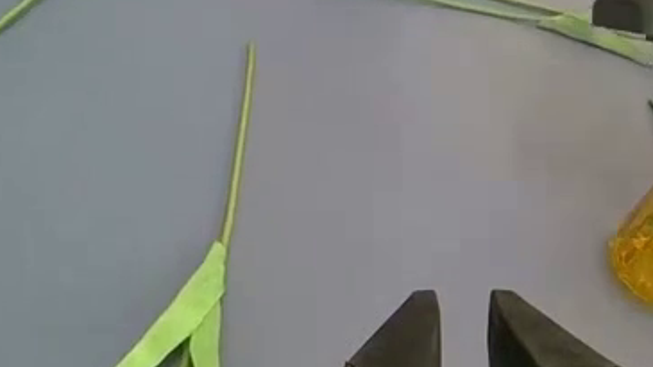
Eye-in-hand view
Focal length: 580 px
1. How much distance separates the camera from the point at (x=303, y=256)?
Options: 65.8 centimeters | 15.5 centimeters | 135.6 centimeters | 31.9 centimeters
31.9 centimeters
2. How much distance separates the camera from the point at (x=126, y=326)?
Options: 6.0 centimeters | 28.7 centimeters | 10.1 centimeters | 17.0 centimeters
28.7 centimeters
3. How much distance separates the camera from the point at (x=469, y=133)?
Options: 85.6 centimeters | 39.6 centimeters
39.6 centimeters
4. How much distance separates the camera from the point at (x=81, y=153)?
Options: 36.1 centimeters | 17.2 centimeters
36.1 centimeters
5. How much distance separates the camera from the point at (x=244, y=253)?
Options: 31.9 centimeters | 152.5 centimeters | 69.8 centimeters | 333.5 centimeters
31.9 centimeters
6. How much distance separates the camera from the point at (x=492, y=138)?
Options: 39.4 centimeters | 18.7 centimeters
39.4 centimeters
